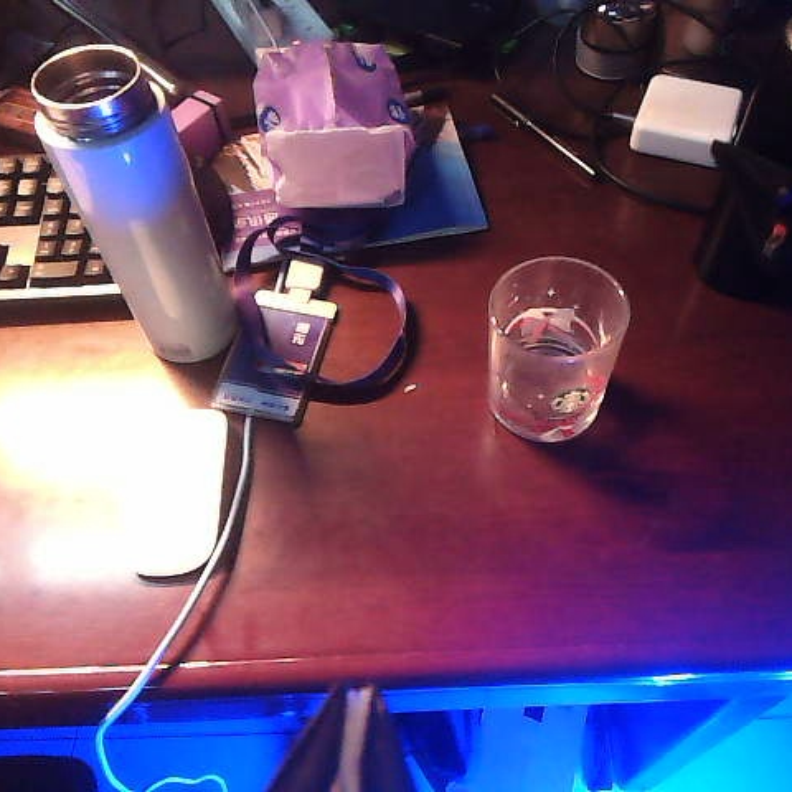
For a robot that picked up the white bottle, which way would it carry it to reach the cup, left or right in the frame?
right
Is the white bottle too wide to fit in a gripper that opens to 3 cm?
yes
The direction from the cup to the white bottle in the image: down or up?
up
